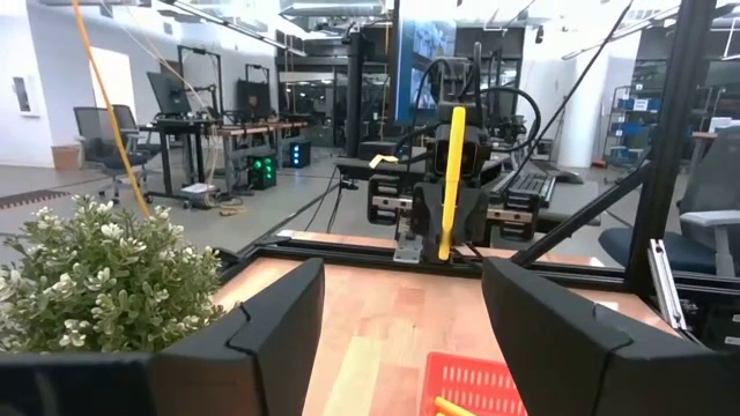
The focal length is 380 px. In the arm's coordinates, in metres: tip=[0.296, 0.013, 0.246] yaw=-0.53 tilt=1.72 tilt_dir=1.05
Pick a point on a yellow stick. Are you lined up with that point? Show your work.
Yellow stick: pixel (448, 201)
Where the gripper would land if lowered straight down: below the image
Offset right in the image ≈ 0.058 m
Offset up in the image ≈ 0.235 m
Image right, in the arm's axes = (cos(yaw), sin(yaw)) = (cos(-0.53), sin(-0.53)) = (0.863, -0.506)
Image up, in the arm's axes = (-sin(yaw), cos(yaw)) = (0.506, 0.863)
Move = offset right × image right + offset up × image up = 0.058 × (0.863, -0.506) + 0.235 × (0.506, 0.863) = (0.169, 0.173) m
New position = tip + move = (0.296, 0.013) + (0.169, 0.173) = (0.465, 0.186) m
Length of the move = √(0.169² + 0.173²) = 0.242 m
Lined up (within 0.02 m)? 0.242 ≥ 0.02, so no
